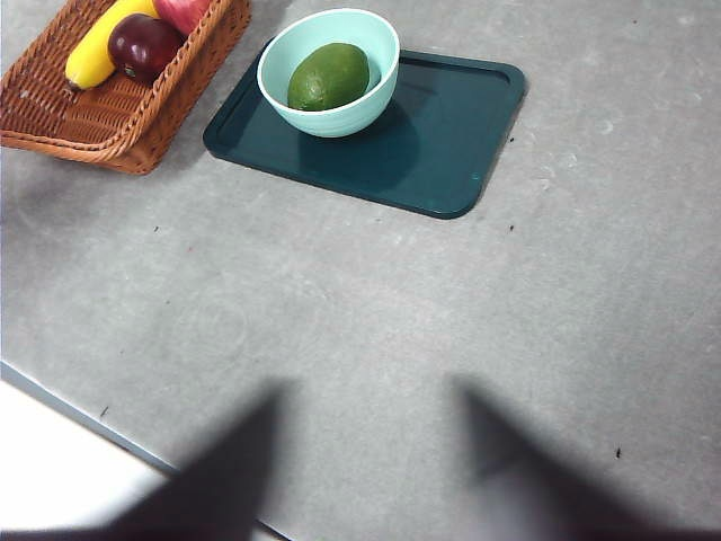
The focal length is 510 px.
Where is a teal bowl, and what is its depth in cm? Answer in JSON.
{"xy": [343, 120], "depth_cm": 39.9}
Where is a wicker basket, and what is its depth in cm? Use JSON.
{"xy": [108, 106], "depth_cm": 52.0}
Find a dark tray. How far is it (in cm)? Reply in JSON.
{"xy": [452, 124], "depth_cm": 43.2}
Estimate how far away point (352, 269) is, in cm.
38.9
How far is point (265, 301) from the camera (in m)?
0.390
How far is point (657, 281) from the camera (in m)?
0.340
